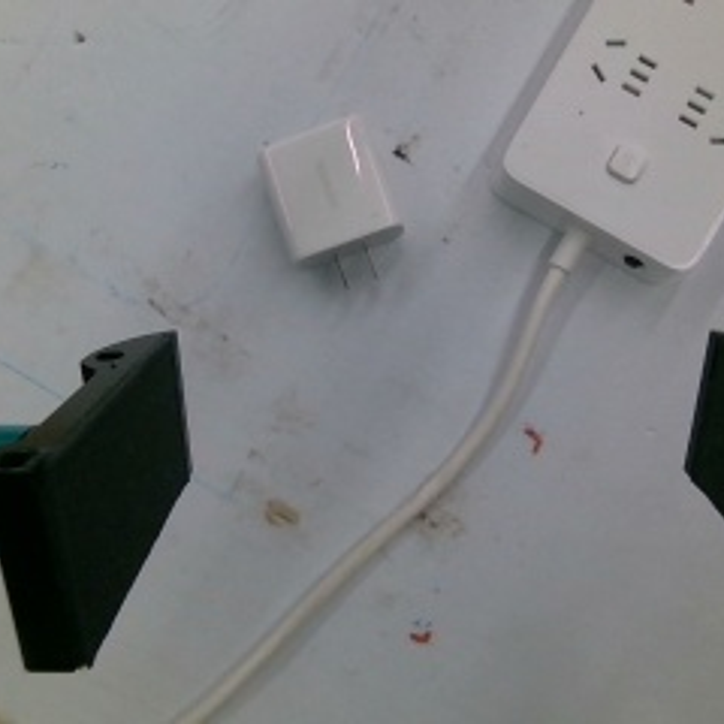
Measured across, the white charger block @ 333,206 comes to 0.043 m.
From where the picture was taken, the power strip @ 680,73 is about 0.252 m away.
